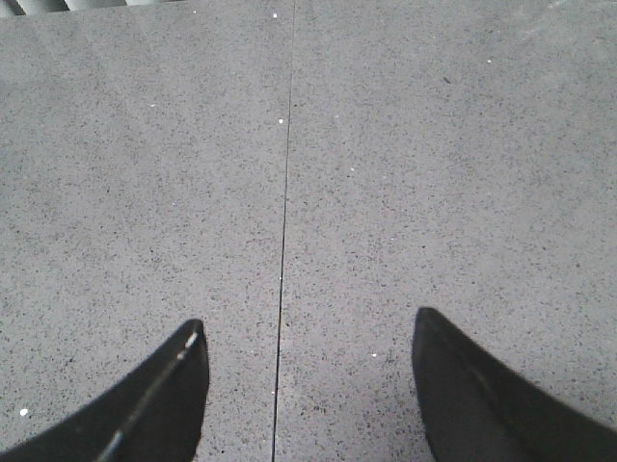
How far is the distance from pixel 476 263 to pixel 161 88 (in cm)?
38.7

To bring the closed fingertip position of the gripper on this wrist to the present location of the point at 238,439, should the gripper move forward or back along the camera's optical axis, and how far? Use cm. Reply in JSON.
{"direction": "forward", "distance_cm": 21.4}

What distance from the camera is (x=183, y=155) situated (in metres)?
0.481

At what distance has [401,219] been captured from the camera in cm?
41.3

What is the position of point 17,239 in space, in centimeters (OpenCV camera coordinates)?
(-26.7, 1.8, 44.4)

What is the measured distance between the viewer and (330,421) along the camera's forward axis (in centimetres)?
33.1

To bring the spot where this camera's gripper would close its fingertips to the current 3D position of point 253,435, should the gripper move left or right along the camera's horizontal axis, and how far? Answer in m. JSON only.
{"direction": "left", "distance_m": 0.039}

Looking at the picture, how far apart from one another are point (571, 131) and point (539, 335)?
0.209 m

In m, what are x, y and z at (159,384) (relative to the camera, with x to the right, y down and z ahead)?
(-0.025, 0.029, 0.083)

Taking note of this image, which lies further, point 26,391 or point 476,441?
point 26,391

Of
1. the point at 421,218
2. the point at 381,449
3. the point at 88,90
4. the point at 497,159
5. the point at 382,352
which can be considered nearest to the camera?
the point at 381,449

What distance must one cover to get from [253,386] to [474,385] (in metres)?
0.294

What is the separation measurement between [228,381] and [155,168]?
230 mm

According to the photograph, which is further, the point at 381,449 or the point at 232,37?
the point at 232,37

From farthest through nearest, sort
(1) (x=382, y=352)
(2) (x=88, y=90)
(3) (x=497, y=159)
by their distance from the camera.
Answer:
(2) (x=88, y=90), (3) (x=497, y=159), (1) (x=382, y=352)

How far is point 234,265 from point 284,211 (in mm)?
68

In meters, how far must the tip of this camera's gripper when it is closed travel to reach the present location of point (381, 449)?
0.240

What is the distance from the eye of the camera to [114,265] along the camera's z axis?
418 mm

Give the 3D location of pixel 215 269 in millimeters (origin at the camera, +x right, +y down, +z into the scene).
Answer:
(-77, 43, 405)

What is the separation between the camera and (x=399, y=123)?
0.475m

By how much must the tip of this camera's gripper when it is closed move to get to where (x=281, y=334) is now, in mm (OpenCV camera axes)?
(-21, 57, 251)

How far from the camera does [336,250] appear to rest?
0.403 meters

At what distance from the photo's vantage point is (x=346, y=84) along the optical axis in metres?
0.515

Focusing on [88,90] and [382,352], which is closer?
[382,352]

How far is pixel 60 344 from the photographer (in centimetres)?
38.3

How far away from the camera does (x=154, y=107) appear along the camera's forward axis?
525 mm

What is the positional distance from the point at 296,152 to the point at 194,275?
0.514 feet
